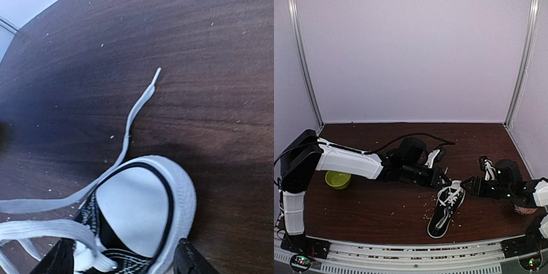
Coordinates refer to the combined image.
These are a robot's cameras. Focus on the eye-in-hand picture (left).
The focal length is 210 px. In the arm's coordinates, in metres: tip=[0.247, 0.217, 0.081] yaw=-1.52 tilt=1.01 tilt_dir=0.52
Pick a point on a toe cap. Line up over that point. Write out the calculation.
Toe cap: pixel (134, 207)
Where the gripper would land: (152, 245)
Error right in the picture ≈ -0.009 m
Error up in the picture ≈ 0.025 m
Picture right, in the arm's axes = (cos(yaw), sin(yaw)) = (cos(-1.52), sin(-1.52)) = (0.051, -0.999)
Picture up, in the arm's axes = (-sin(yaw), cos(yaw)) = (0.999, 0.051)
Move = error right × picture right + error up × picture up = -0.009 × (0.051, -0.999) + 0.025 × (0.999, 0.051) = (0.025, 0.010) m
Target = tip + move = (0.247, 0.217) + (0.025, 0.010) = (0.272, 0.227) m
Length of the move = √(0.025² + 0.010²) = 0.027 m
Already lined up (within 0.02 m)? 0.027 ≥ 0.02, so no
